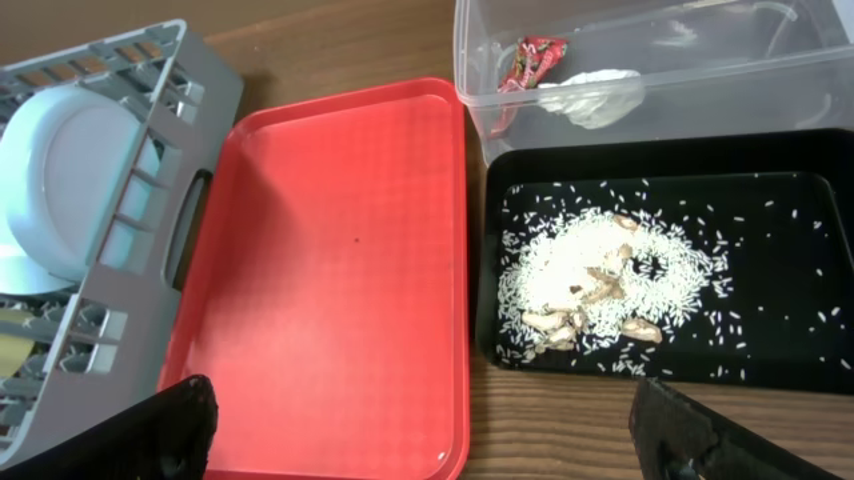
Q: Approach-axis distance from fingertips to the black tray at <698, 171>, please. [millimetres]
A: 277
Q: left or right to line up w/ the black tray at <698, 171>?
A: right
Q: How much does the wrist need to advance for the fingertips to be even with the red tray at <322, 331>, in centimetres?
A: 25.5
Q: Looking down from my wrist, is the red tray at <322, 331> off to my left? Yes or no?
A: Yes.
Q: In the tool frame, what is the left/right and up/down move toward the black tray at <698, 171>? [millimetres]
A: 227 right / 26 down
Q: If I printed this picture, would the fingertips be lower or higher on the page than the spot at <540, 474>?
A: Higher.
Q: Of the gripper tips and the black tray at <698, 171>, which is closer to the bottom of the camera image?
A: The gripper tips.
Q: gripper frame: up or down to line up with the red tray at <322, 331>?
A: down
